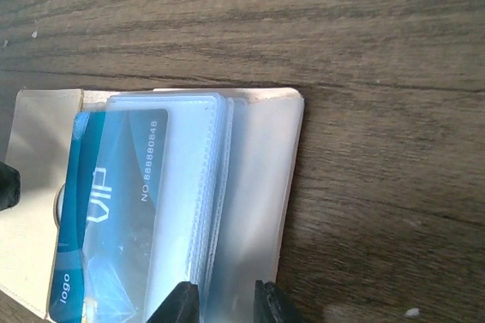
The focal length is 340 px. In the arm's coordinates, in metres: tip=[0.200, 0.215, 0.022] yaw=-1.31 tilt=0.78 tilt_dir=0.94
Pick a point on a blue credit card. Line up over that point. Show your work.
Blue credit card: at (116, 146)
Going straight down, the gripper lands at: (226, 302)
Error right in the picture ≈ -0.044 m
Error up in the picture ≈ 0.050 m
Picture right, in the arm's axes = (cos(yaw), sin(yaw)) = (cos(-1.31), sin(-1.31)) = (0.258, -0.966)
Picture up, in the arm's axes = (-sin(yaw), cos(yaw)) = (0.966, 0.258)
Move = error right × picture right + error up × picture up = -0.044 × (0.258, -0.966) + 0.050 × (0.966, 0.258) = (0.037, 0.055) m
New position = tip + move = (0.200, 0.215) + (0.037, 0.055) = (0.237, 0.270) m
Length of the move = √(0.037² + 0.055²) = 0.066 m
Already lined up (within 0.02 m)? 0.066 ≥ 0.02, so no
